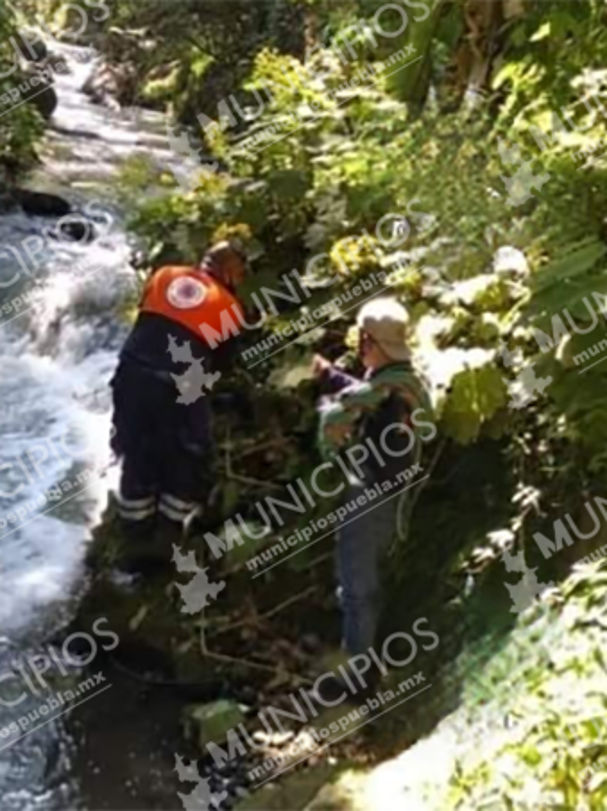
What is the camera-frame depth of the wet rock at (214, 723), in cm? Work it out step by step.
Opposite edges: (182, 720), (244, 720)
Actual size across the view ≈ 31.3 cm
Size in pixels = 244 − 182 = 62 px
Focal length ≈ 1160 px
Distance from the camera = focal length × actual size / size in pixels = 1160 × 31.3 / 62 = 585.6 cm
